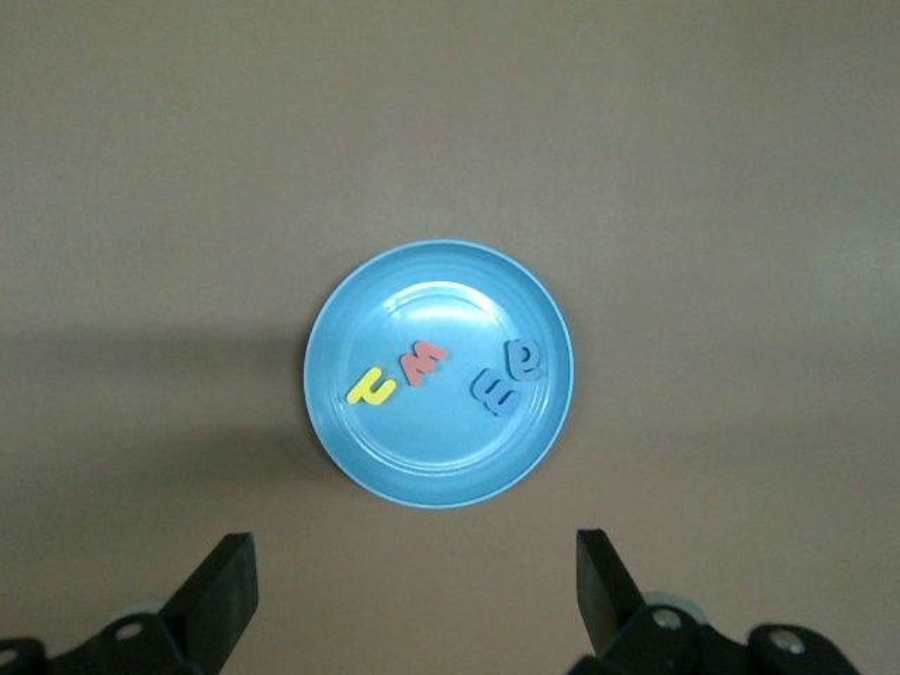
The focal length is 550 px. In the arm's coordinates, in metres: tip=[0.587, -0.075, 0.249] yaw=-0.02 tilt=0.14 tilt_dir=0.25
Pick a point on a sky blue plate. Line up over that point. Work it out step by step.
Sky blue plate: at (439, 366)
Going straight down, the gripper lands at: (390, 395)
Error right in the image ≈ 0.037 m
Error up in the image ≈ 0.020 m
Image right, in the arm's axes = (cos(yaw), sin(yaw)) = (cos(-0.02), sin(-0.02)) = (1.000, -0.020)
Image up, in the arm's axes = (-sin(yaw), cos(yaw)) = (0.020, 1.000)
Move = error right × image right + error up × image up = 0.037 × (1.000, -0.020) + 0.020 × (0.020, 1.000) = (0.037, 0.019) m
New position = tip + move = (0.587, -0.075) + (0.037, 0.019) = (0.624, -0.056) m
Distance to move = √(0.037² + 0.019²) = 0.042 m
Lined up before moving (within 0.02 m)? 0.042 ≥ 0.02, so no
